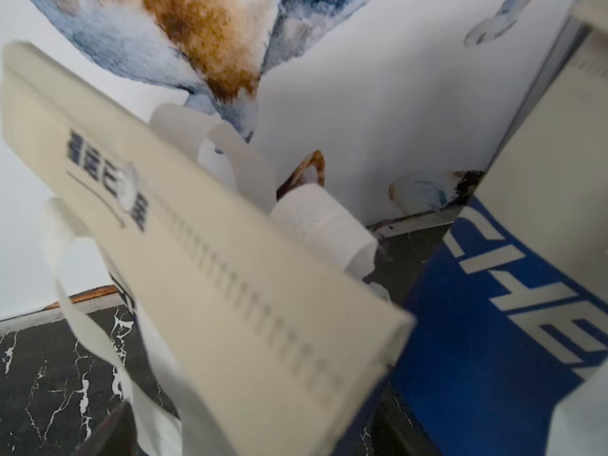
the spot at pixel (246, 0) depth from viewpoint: 18.7 centimeters
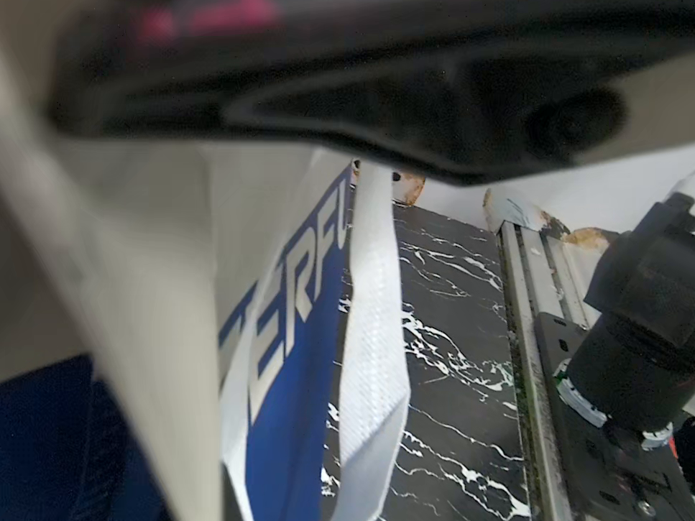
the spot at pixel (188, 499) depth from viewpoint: 7.5 centimeters
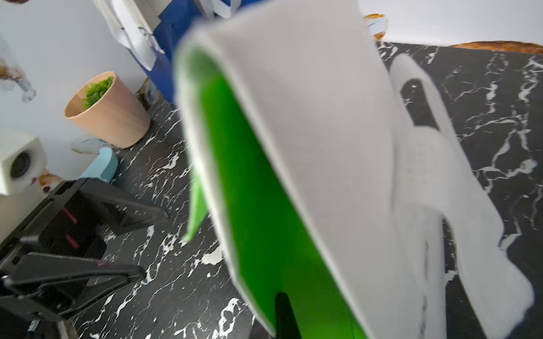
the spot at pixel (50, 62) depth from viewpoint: 52.6 centimeters
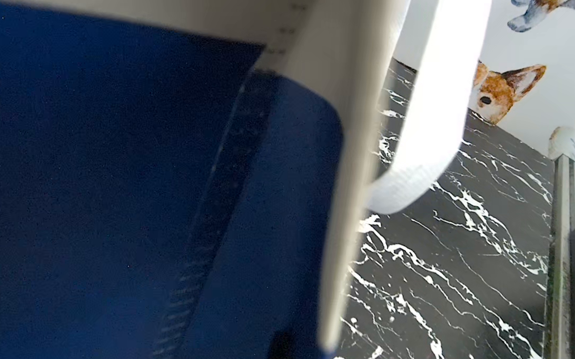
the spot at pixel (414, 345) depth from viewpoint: 26.8 centimeters
